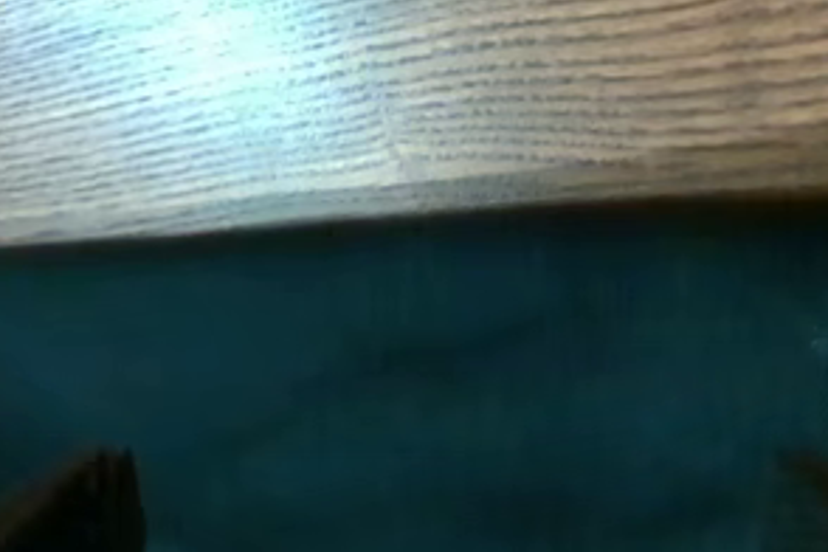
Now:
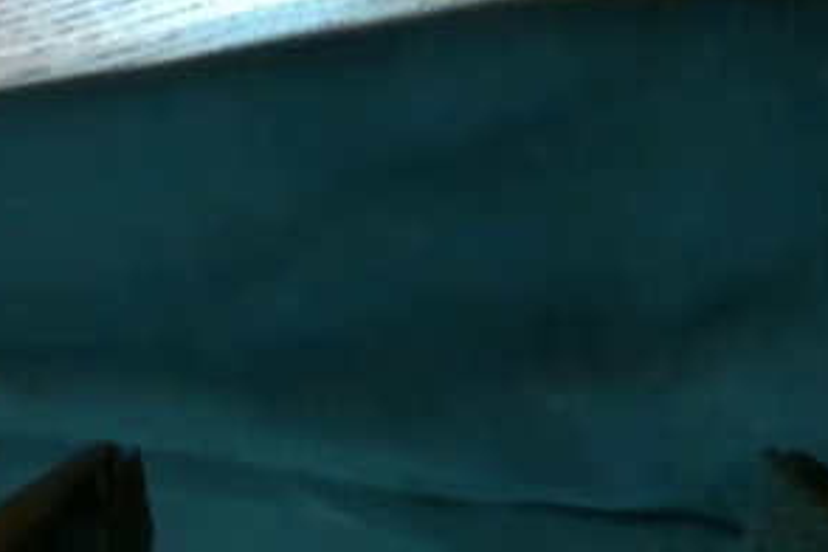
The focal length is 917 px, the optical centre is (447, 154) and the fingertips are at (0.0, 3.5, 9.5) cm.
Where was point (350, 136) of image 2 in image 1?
[349, 321]
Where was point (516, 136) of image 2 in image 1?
[503, 335]
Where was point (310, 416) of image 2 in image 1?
out of view
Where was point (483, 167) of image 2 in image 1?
[471, 360]
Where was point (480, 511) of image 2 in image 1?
out of view
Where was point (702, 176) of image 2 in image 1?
[671, 385]
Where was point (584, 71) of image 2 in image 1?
[567, 282]
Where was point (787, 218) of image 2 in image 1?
[747, 430]
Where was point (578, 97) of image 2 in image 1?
[561, 304]
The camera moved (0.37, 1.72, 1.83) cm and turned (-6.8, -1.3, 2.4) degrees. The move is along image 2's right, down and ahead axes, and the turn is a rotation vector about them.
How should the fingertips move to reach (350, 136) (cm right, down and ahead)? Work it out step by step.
Match in image 1: (349, 321)
Lens distortion: small
Without the rotation = (349, 321) rotated by (6.8, 1.3, -2.4) degrees = (376, 214)
Disparity in y = 214 - 136 = 78 px
Pixels from centre = 214 - 154 = 60 px
Depth = (focal length × move down - pixels from centre × move ahead) / disparity = (917 × 1.72 - 60 × 1.83) / 78 = (1577.24 - 109.8) / 78 = 1467.44 / 78 = 18.8 cm
Right of the camera = (x - centre x) × depth / focal length = (350 - 447) × 18.8 / 917 = -2.0 cm
Down from the camera = (y - centre y) × depth / focal length = (136 - 154) × 18.8 / 917 = -0.4 cm
Offset = (right, down, depth) - fingertips = (-2.0, -0.4, 18.8) - (0.0, 3.5, 9.5) = (-2.0, -3.9, 9.3) cm
Between the fingers? no
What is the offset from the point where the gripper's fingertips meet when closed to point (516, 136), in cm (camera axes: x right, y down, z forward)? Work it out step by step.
Match in image 1: (503, 335)
Lens distortion: small
Without the rotation = (503, 335) rotated by (6.8, 1.3, -2.4) degrees = (528, 221)
Disparity in y = 221 - 136 = 85 px
Pixels from centre = 221 - 154 = 67 px
Depth = (focal length × move down - pixels from centre × move ahead) / disparity = (917 × 1.72 - 67 × 1.83) / 85 = (1577.24 - 122.61) / 85 = 1454.63 / 85 = 17.1 cm
Right of the camera = (x - centre x) × depth / focal length = (516 - 447) × 17.1 / 917 = 1.3 cm
Down from the camera = (y - centre y) × depth / focal length = (136 - 154) × 17.1 / 917 = -0.3 cm
Offset = (right, down, depth) - fingertips = (1.3, -0.3, 17.1) - (0.0, 3.5, 9.5) = (1.3, -3.8, 7.6) cm
Between the fingers? no
